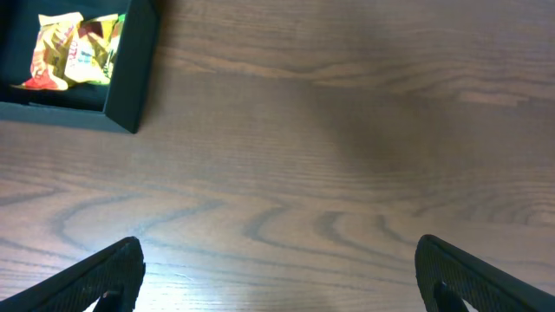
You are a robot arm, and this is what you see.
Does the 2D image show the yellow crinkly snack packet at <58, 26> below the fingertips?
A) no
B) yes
A

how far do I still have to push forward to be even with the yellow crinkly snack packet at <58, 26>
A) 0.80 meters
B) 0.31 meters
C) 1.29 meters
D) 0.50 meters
B

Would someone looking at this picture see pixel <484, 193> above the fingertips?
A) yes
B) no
A

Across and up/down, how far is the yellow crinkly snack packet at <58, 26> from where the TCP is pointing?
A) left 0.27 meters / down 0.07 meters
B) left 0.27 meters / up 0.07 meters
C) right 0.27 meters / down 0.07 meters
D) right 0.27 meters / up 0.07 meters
B

